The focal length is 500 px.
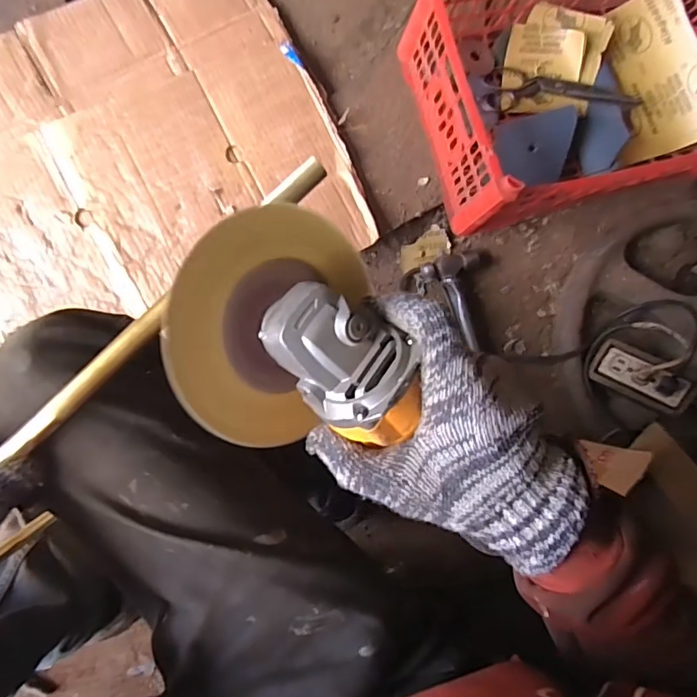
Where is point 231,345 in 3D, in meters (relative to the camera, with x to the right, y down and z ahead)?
(-0.071, -0.002, 0.299)

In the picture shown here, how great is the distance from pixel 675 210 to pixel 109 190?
0.819m

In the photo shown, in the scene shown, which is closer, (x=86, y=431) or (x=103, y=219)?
(x=86, y=431)

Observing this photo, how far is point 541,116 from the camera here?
28.07 inches

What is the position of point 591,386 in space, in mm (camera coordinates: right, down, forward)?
(355, 55, 767)

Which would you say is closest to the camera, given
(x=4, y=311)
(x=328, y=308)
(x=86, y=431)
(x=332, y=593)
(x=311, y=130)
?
(x=328, y=308)

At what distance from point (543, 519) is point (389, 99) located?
2.157 ft

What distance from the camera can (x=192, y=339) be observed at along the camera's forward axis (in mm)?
286

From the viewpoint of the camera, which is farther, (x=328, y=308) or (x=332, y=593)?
(x=332, y=593)

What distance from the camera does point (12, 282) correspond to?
2.008ft

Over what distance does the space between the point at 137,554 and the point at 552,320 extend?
669 mm

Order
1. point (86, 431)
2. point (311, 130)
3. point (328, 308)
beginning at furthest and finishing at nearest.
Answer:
point (311, 130), point (86, 431), point (328, 308)

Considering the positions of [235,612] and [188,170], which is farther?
[188,170]

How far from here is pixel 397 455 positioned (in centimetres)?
28.8

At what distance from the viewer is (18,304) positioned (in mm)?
611

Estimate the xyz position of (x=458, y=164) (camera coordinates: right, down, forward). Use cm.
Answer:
(15.0, -25.7, 70.3)

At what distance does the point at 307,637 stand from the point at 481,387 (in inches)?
8.69

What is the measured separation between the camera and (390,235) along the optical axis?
738mm

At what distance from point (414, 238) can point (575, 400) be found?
0.335 meters

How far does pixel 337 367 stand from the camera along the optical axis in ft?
0.917

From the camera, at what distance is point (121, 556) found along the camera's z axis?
1.111 feet

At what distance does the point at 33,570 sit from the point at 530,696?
0.499 m

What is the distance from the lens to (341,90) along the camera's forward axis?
0.728 metres
